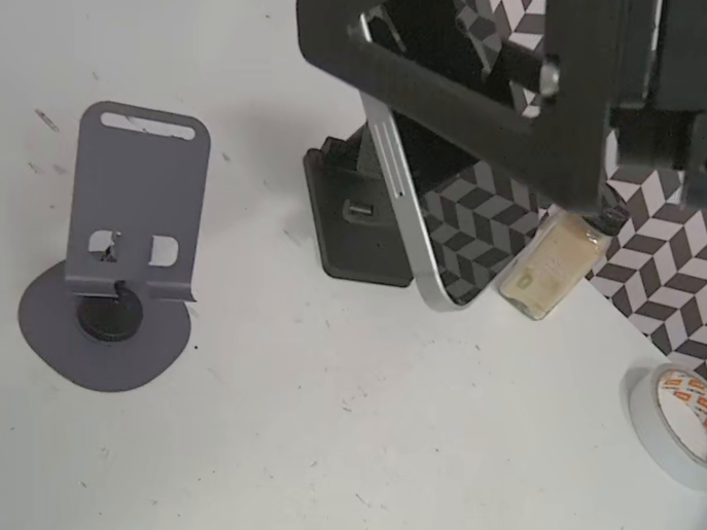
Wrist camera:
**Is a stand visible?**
Yep.

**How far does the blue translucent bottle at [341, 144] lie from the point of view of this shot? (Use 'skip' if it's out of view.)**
skip

